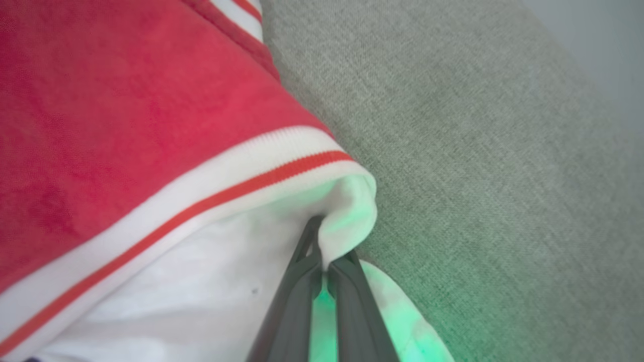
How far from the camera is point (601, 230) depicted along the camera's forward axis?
9.8 centimetres
